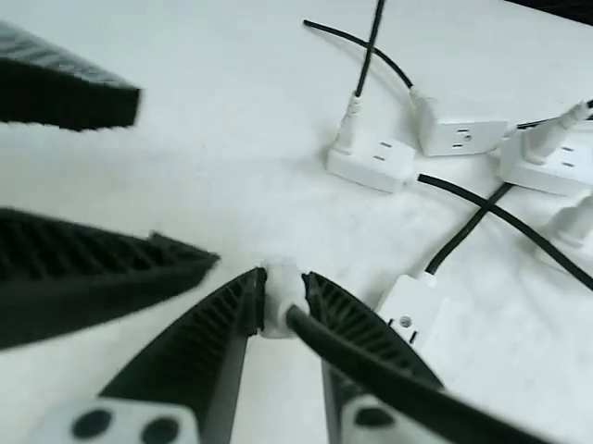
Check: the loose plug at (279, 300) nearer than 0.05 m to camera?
No.
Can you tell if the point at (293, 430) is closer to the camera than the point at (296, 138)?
Yes.
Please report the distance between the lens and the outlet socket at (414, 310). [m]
0.200 m.
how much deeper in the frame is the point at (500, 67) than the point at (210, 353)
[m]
0.235 m.
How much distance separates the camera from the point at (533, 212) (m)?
0.254 m.
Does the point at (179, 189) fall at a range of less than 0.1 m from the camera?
No.
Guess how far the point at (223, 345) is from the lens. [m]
0.094 m.
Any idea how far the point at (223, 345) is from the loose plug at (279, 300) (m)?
0.026 m.
